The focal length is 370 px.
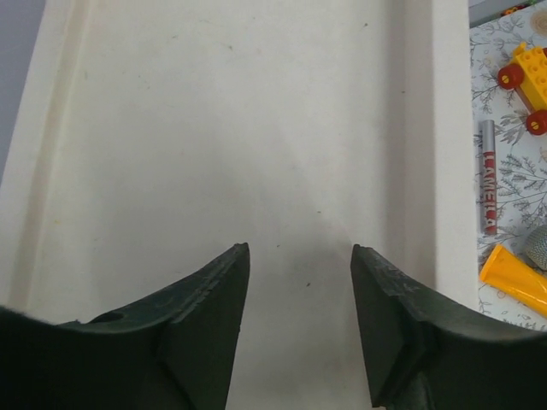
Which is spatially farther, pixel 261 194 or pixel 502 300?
pixel 502 300

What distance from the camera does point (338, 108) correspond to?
0.561ft

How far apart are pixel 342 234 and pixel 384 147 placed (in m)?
0.045

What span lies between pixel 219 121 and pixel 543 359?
0.159m

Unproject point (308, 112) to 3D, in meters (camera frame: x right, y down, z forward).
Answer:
(0.017, -0.043, 0.172)

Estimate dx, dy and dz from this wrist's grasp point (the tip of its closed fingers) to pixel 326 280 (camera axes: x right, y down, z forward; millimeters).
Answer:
(13, 12, 9)

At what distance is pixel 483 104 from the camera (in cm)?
42.0

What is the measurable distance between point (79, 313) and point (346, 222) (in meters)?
0.124

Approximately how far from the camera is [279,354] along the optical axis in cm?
15.4

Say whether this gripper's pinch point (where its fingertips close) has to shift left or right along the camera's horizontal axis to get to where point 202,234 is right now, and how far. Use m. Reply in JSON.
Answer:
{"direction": "left", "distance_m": 0.041}

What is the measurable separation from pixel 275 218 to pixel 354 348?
0.213ft

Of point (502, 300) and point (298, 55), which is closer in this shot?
point (298, 55)

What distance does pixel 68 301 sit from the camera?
0.553 feet

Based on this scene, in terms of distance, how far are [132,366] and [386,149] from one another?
140mm

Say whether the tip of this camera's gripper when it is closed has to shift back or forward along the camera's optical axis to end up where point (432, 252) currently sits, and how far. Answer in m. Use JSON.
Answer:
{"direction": "back", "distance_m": 0.023}

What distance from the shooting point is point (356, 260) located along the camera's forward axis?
137 millimetres

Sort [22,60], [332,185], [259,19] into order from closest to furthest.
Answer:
[332,185] < [259,19] < [22,60]

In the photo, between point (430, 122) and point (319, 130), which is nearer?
point (430, 122)

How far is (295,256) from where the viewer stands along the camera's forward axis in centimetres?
16.1

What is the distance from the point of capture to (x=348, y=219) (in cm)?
16.1

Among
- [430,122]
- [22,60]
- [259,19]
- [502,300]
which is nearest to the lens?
[430,122]

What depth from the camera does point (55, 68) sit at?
0.188m

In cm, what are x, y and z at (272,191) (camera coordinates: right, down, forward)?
(0.0, -0.6, 16.8)

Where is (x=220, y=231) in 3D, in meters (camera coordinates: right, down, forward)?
(-0.023, 0.012, 0.167)

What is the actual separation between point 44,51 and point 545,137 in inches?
19.02

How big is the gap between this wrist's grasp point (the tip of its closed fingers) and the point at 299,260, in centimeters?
1.3

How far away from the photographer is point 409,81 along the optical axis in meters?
0.160
